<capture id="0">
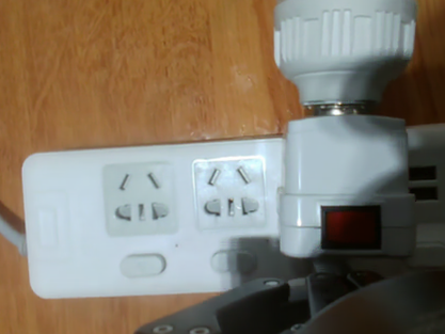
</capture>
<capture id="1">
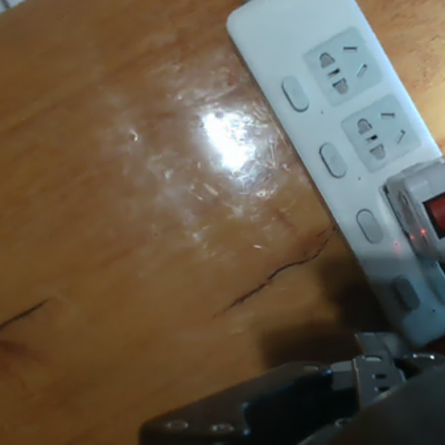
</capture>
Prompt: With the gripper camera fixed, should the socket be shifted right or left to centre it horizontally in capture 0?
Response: right

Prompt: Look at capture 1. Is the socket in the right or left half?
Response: right

